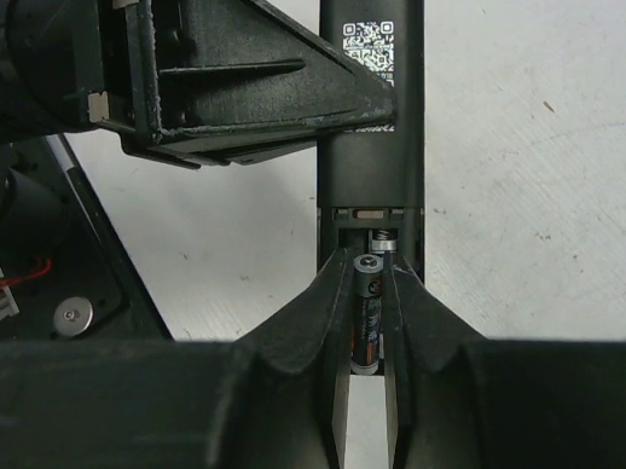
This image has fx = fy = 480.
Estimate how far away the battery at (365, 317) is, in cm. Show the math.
True size ≈ 4.0 cm
Opposite edges: (364, 374), (368, 254)
Apparent size = √((368 − 364)² + (374 − 254)²) = 120 px
Distance from the camera = focal length × true size ÷ apparent size = 480 × 4.0 ÷ 120 = 16.0 cm
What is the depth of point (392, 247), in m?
0.170
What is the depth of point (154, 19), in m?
0.161
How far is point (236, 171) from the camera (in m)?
0.393
